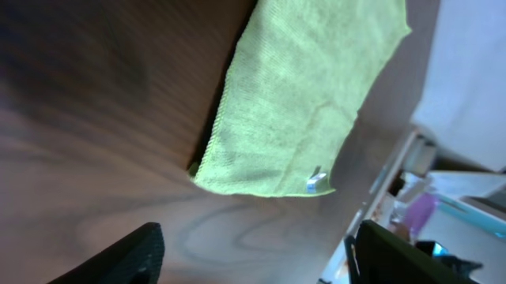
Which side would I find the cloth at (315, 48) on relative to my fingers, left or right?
Right, no doubt.
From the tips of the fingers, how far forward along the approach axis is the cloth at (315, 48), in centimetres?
About 19.2 cm along the axis.
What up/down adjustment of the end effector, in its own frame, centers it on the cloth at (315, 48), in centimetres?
It's 4.5 cm up in the gripper's frame.
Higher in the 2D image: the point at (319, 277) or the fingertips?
The fingertips are higher in the 2D image.
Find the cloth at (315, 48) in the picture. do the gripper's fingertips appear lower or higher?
The gripper's fingertips are lower in the picture.
